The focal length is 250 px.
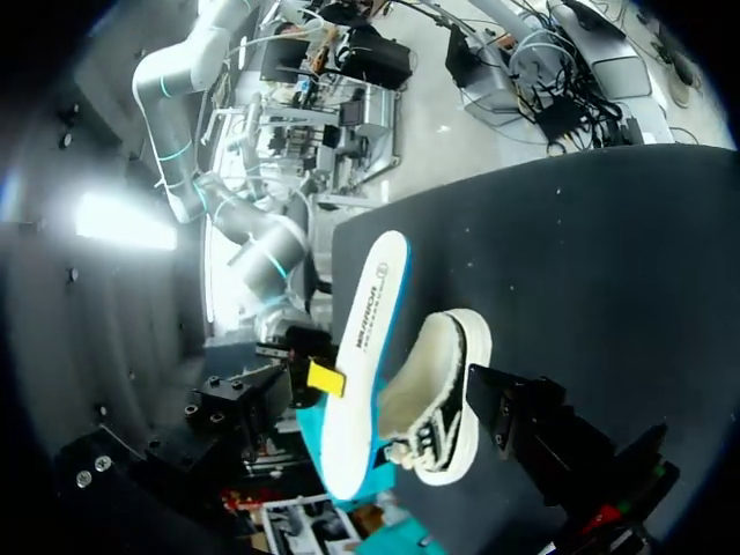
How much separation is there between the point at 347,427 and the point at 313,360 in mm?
72

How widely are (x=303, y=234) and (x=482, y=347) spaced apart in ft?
1.12

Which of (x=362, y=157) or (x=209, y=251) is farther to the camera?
(x=209, y=251)

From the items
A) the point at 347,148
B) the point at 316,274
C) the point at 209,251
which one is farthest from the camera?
the point at 209,251

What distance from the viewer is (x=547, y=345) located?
0.18m

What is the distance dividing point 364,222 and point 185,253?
5.24 meters

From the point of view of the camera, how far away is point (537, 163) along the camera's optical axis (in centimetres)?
18.2

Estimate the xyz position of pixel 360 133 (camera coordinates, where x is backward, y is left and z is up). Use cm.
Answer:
(-173.0, 13.9, 124.3)

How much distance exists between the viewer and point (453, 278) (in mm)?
302

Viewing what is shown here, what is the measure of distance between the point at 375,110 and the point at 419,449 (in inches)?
80.76

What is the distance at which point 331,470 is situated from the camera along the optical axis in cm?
18.3

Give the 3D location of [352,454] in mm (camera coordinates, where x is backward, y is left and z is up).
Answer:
(-165, 21, -139)

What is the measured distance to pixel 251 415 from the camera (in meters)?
0.07

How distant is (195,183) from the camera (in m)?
0.47

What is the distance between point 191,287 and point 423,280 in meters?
5.54

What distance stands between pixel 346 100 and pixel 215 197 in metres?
2.00

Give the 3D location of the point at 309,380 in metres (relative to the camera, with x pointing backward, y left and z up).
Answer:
(-0.212, 0.064, -0.091)

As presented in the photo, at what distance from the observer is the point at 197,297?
425.7 cm

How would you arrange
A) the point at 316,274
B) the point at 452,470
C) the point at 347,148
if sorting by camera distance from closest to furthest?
the point at 452,470 < the point at 316,274 < the point at 347,148

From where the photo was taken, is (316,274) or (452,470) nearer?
(452,470)

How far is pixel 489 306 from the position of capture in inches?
9.90

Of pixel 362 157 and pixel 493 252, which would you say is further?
pixel 362 157

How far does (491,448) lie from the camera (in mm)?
228
